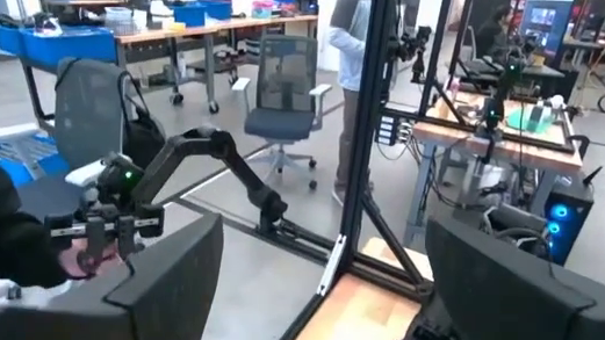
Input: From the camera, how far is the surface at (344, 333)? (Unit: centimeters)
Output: 81
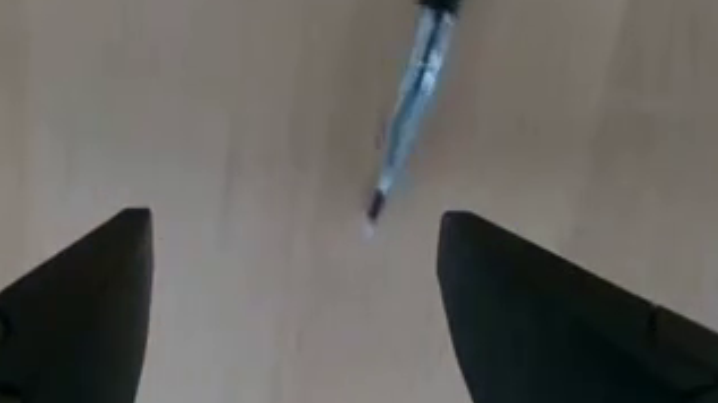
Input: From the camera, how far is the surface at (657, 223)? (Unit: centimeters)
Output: 14
